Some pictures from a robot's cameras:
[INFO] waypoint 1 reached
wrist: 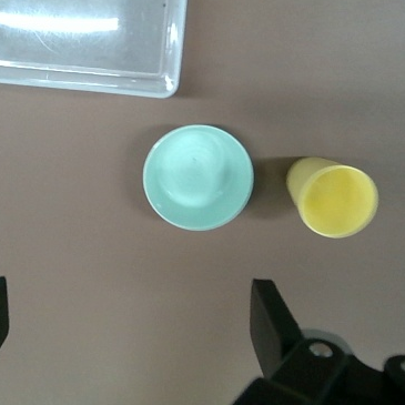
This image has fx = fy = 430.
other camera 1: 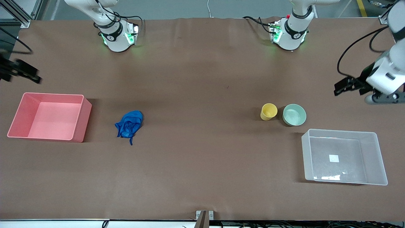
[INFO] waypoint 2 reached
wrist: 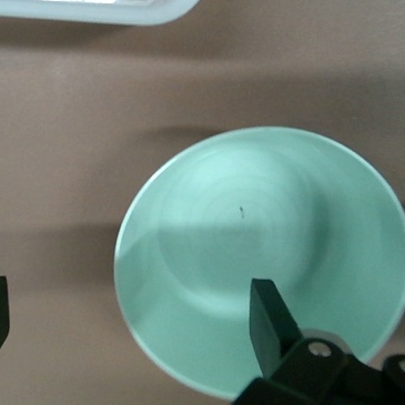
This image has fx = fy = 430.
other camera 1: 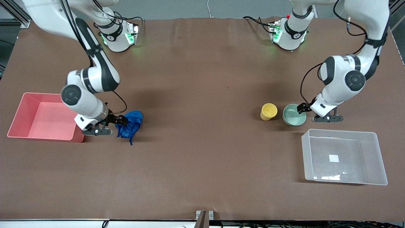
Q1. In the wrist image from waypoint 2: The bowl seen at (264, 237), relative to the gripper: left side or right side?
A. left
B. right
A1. B

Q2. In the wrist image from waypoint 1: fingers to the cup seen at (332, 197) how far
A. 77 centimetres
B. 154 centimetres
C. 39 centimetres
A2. C

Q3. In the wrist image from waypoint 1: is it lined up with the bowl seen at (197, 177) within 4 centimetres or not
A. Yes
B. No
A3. B

